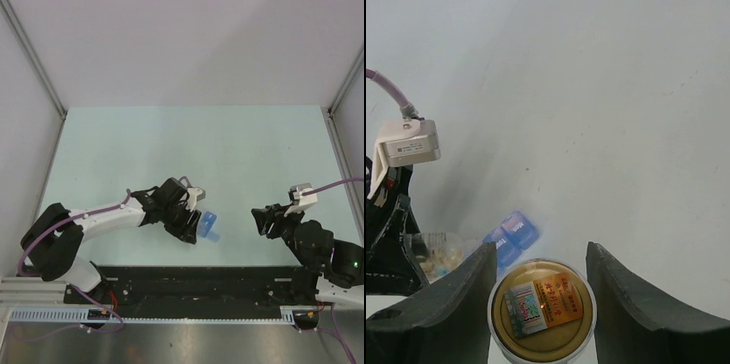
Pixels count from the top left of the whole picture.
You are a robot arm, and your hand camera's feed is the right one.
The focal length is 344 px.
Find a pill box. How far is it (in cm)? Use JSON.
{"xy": [513, 236], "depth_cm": 38.6}
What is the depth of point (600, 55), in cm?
49.8
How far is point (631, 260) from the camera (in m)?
0.362
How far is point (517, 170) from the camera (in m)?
0.451
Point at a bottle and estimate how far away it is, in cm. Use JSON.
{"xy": [443, 252], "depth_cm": 33.9}
